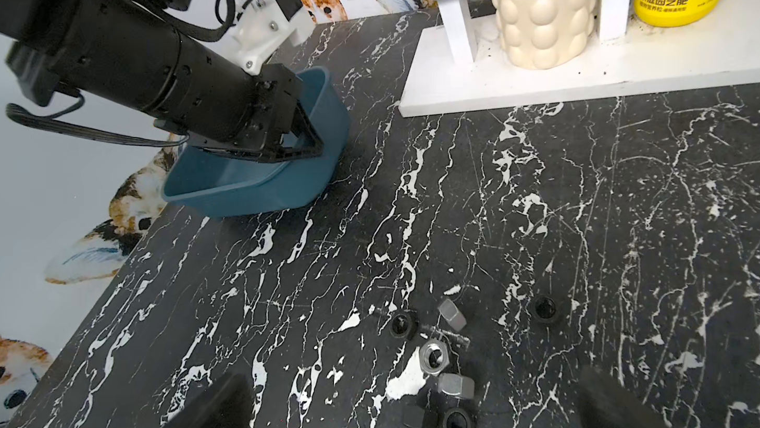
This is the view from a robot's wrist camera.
How far should you strafe to line up with the teal storage box at 253,186 (inches)?
Left: 6.6 inches
Teleop check — nudging the hand 4 inches forward, would it still be short of the teal storage box at 253,186? Write 1 for yes and 0 for no.
1
